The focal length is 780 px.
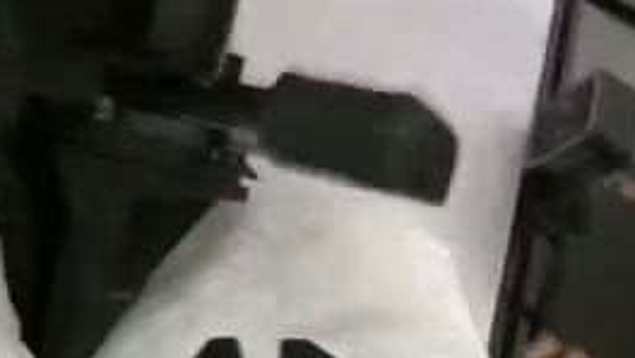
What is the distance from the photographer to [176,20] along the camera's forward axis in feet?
0.634

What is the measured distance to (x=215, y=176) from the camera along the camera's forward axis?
8.25 inches

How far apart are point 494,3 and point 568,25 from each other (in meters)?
0.058

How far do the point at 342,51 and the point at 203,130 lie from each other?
0.770 feet

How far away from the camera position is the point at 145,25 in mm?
185

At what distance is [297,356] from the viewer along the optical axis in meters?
0.097

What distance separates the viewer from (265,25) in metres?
0.411

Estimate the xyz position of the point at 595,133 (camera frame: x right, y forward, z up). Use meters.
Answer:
(0.130, 0.401, 0.021)

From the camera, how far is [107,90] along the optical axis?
0.656 ft

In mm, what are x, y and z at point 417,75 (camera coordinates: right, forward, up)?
(51, 442, 55)

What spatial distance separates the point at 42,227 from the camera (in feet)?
0.698

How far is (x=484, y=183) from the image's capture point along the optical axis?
42.6 cm

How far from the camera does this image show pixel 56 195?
0.702ft

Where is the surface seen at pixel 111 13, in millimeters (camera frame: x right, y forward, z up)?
(-46, 172, 37)
